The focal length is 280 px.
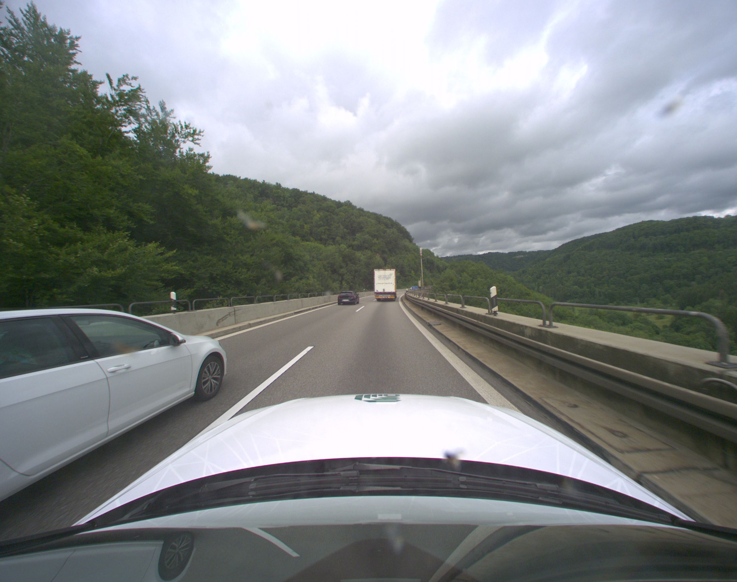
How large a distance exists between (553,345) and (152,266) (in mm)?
12472

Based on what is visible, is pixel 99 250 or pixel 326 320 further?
pixel 326 320

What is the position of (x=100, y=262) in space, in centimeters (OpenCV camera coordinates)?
(-882, -86, 889)

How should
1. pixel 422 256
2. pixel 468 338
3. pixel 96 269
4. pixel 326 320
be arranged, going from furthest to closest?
pixel 422 256 → pixel 326 320 → pixel 96 269 → pixel 468 338

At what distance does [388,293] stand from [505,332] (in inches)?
1216

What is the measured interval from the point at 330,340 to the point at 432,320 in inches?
199

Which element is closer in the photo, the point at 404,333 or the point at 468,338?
the point at 468,338

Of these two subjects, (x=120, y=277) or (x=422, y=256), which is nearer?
(x=120, y=277)

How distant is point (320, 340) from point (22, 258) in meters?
8.57

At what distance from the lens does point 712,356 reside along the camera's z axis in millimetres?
2250

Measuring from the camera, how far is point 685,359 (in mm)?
2316

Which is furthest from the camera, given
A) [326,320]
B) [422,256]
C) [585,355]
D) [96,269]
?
[422,256]

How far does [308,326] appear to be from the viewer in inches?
462

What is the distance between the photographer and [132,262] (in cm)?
955

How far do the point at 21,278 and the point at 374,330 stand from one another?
1021 centimetres

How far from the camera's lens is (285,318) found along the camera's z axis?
14894mm

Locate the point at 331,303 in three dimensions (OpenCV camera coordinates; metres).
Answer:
(-4.34, 1.47, 28.55)

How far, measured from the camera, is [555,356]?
3.86 meters

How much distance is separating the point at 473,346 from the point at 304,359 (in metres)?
3.93

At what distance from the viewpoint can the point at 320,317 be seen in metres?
15.3

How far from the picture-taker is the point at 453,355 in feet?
20.7

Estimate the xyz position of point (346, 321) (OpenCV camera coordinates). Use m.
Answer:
(-1.29, 1.53, 13.29)

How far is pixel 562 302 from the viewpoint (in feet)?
13.2
